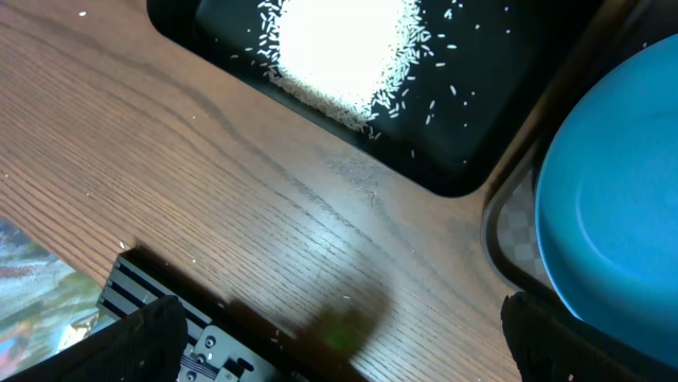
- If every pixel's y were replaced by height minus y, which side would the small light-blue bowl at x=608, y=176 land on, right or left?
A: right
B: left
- A
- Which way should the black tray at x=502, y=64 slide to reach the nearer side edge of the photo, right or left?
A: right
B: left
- A
